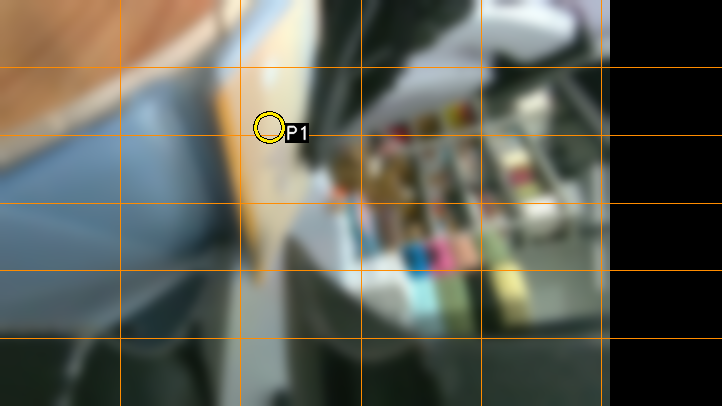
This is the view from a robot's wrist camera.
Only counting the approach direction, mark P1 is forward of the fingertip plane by 2 cm.
